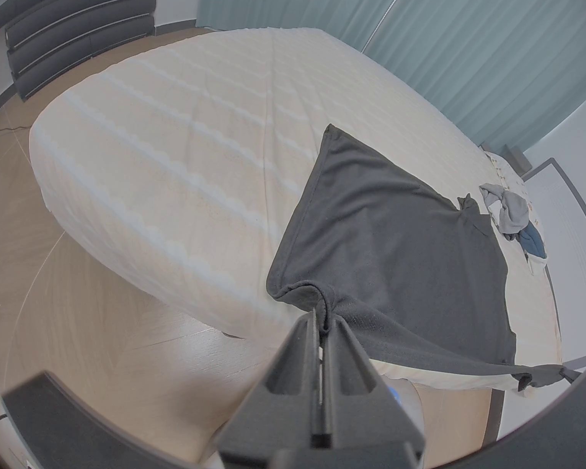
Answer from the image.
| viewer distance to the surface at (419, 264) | 27 centimetres |
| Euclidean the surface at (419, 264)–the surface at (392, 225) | 8 centimetres |
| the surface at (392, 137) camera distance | 43 centimetres |
